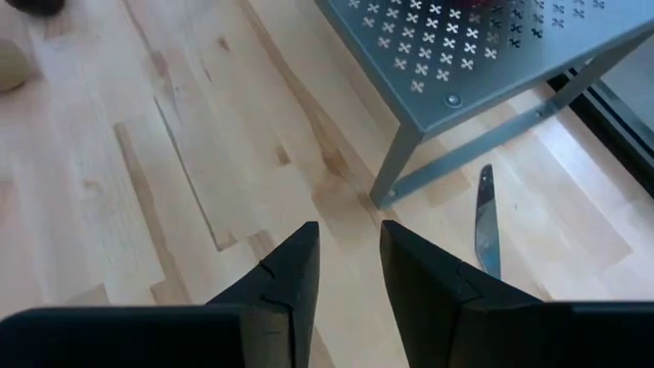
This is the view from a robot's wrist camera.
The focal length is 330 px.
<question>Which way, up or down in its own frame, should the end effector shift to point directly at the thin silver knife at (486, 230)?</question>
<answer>down</answer>
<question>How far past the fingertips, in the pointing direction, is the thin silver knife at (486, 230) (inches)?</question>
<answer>6.0in</answer>
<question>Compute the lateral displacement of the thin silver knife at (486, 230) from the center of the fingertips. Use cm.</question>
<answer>12.5cm to the right</answer>
